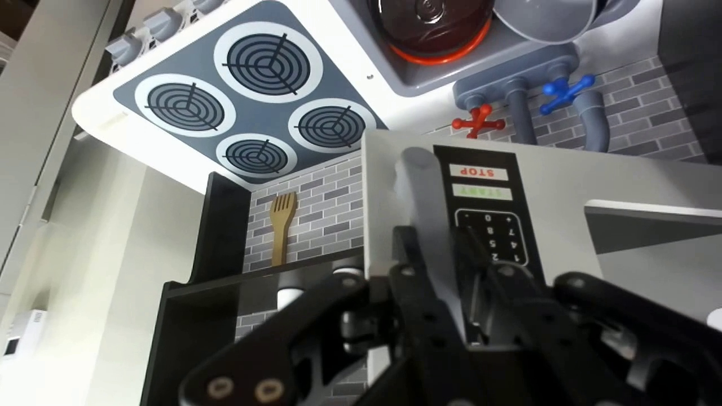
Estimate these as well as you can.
Prompt: Please tell me whether the spot at pixel 190,180 or the spot at pixel 273,335 is farther from the camera.
Response: the spot at pixel 190,180

Prompt: Could you estimate how far the spot at pixel 677,110 is from the camera in mm?
Response: 412mm

Prompt: Need the farther of the spot at pixel 247,357 and the spot at pixel 39,21 from the camera.
Response: the spot at pixel 39,21

Prompt: What's the z-distance of the spot at pixel 263,171 from the camera in mm?
Response: 651mm

Prompt: Tell me how far it is between the spot at pixel 273,335 and the spot at pixel 190,180. Answer in mm.
Response: 637mm

Prompt: Tell me how far into the scene the spot at pixel 348,147 sits, measured from the camera. Answer in mm.
Response: 595mm

Prompt: distance from the spot at pixel 677,110 to the spot at pixel 247,357 in mm?
Response: 485mm

Prompt: How far is the spot at pixel 263,171 to the spot at pixel 348,147 in mm?
Response: 149mm

